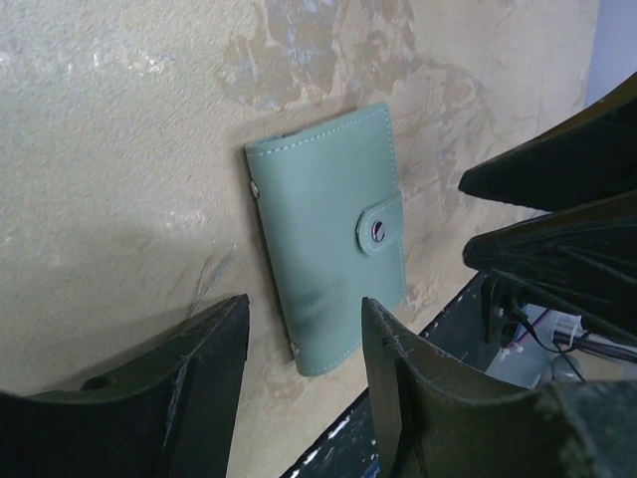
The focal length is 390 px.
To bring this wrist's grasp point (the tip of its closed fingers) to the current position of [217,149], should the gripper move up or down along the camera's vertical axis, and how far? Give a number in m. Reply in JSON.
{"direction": "up", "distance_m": 0.056}

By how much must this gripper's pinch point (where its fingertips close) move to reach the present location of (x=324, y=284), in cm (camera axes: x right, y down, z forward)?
(0.8, -0.7, 1.4)

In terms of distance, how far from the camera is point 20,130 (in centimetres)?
9.1

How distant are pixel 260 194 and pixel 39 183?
0.213ft

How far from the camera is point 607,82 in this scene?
54.1cm

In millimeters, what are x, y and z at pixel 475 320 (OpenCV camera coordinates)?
(140, 72, 359)

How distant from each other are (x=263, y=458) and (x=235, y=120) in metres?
0.15

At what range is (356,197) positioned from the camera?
0.545 feet

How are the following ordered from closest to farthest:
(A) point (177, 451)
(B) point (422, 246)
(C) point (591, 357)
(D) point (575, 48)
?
(A) point (177, 451) < (B) point (422, 246) < (D) point (575, 48) < (C) point (591, 357)

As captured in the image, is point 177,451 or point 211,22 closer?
point 177,451

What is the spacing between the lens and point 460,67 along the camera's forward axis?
24.9 cm

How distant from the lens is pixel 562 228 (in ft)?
0.47

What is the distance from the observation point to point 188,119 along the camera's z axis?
0.399 feet

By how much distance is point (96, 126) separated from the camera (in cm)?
10.3

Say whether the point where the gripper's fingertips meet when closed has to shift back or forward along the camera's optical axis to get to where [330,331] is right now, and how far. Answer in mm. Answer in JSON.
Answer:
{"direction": "forward", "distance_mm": 24}

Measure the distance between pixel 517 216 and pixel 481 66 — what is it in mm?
193

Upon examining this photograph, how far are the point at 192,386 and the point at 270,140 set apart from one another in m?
0.09

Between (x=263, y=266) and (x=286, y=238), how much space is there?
0.02 metres

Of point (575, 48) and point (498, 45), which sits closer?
point (498, 45)

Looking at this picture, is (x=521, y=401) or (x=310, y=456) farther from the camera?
(x=310, y=456)

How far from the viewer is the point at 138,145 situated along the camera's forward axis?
0.11 metres

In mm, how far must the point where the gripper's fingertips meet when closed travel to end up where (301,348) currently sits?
28

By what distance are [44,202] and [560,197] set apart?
22.3cm

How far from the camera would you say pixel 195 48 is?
118 mm

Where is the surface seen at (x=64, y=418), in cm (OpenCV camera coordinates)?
(-2.9, 2.0, 4.3)

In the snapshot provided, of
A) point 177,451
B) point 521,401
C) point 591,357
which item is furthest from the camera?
point 591,357

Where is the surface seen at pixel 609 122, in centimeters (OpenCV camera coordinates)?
(12.9, -5.4, 17.4)
